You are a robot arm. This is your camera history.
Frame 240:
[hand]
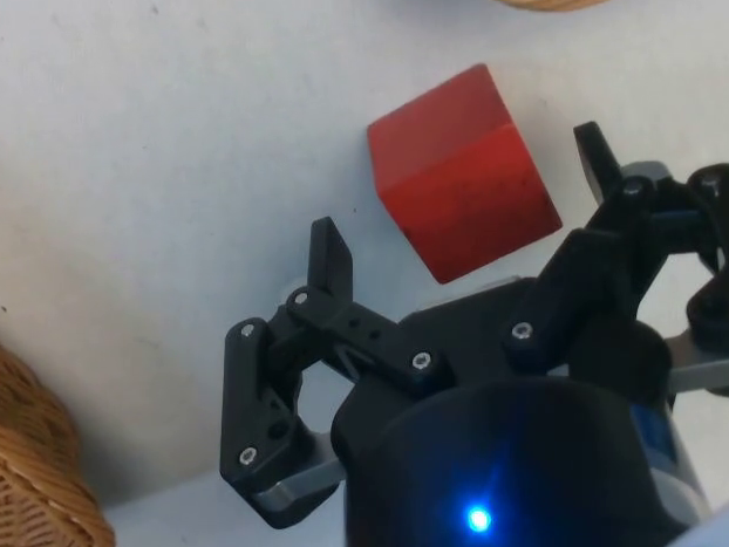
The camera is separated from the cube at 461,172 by nine inches.
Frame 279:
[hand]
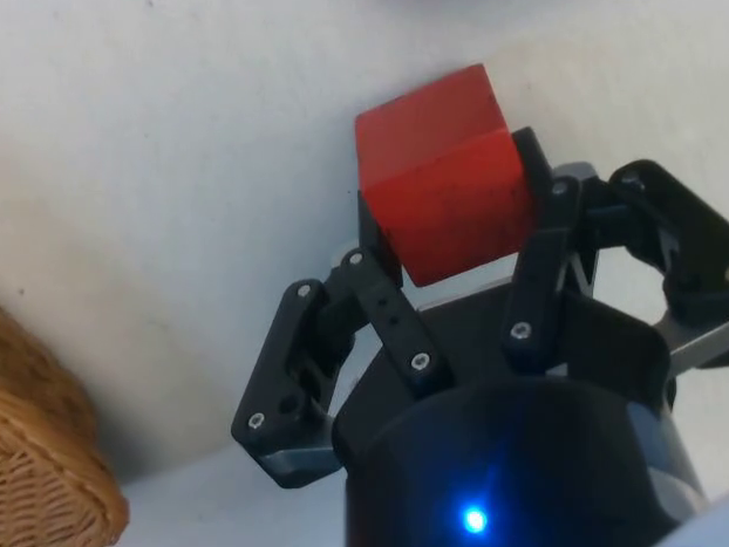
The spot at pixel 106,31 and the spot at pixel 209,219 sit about three inches from each other.
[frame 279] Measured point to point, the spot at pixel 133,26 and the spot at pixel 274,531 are thirteen inches apart.
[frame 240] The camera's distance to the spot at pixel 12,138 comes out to eleven inches.
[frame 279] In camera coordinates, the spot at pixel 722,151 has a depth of twelve inches.
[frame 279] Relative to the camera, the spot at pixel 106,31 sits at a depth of ten inches.
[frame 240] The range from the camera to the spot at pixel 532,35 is ten inches.
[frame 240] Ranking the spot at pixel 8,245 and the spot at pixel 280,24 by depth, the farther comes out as the spot at pixel 8,245.
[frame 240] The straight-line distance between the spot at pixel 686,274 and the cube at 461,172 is six inches.
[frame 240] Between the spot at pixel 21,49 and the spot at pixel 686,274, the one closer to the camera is the spot at pixel 21,49.
